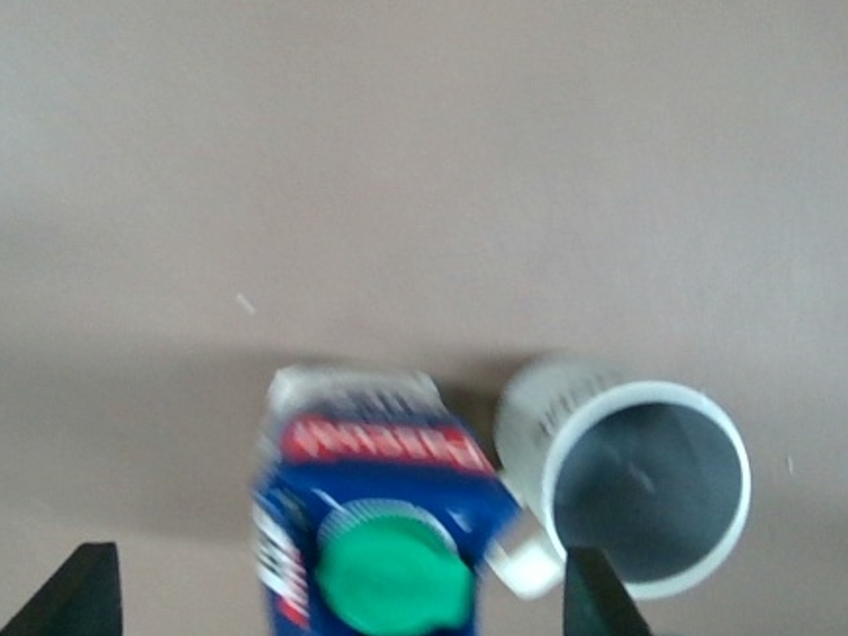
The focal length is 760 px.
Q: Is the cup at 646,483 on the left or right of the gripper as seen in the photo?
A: Right, judging by the image.
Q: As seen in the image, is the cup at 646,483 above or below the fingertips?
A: The cup at 646,483 appears above the fingertips in the image.
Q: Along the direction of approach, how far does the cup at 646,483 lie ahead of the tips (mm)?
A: Around 176 mm forward.
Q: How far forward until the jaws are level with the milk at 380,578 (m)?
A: The milk at 380,578 is 0.046 m ahead.
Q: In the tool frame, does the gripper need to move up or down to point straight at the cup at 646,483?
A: You'd move down.
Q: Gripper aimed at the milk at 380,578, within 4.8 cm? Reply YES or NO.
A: YES.
